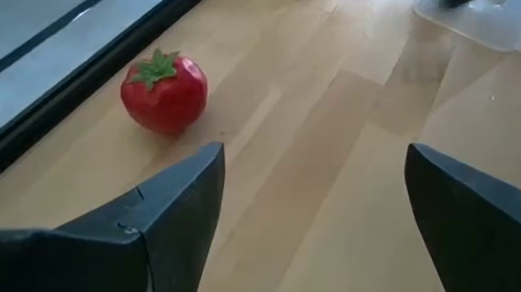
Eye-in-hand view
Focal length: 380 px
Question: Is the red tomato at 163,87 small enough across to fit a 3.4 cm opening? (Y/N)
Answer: N

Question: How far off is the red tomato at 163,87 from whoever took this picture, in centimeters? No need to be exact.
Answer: 29

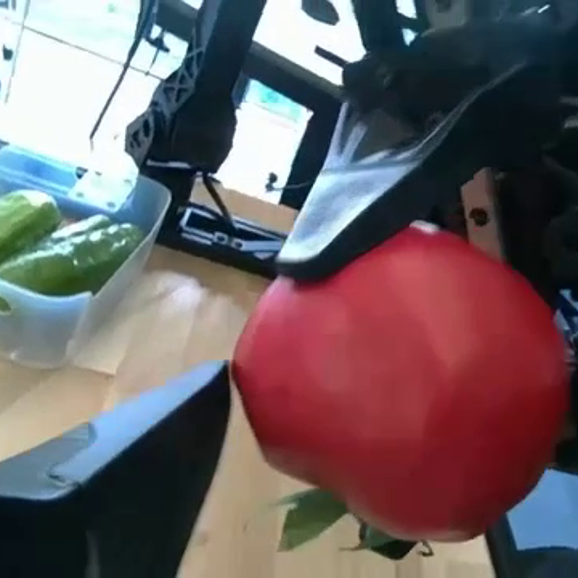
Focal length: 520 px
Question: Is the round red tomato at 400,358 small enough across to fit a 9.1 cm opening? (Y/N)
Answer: Y

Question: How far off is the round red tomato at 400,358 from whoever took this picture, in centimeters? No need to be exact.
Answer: 9

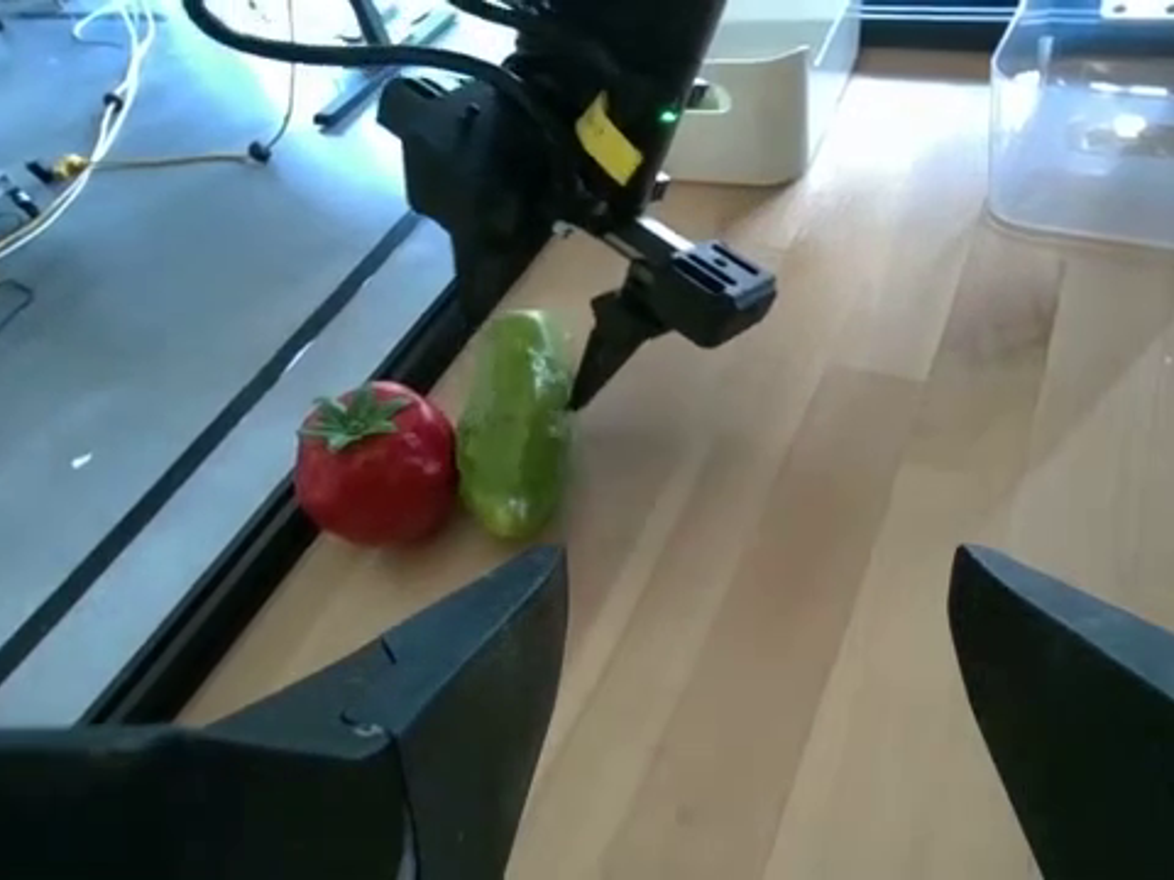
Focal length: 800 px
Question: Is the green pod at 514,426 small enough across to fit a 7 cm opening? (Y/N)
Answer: Y

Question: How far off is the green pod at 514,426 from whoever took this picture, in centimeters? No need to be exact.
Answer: 33

